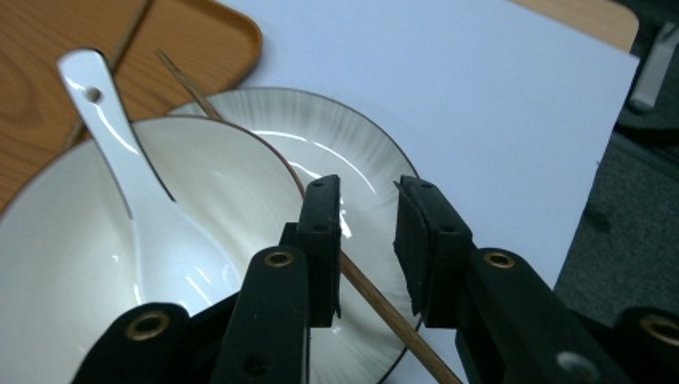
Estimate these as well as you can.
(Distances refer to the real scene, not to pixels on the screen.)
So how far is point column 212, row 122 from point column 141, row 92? 13.2 cm.
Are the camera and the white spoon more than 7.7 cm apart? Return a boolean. True
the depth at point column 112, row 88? 13.6 cm.
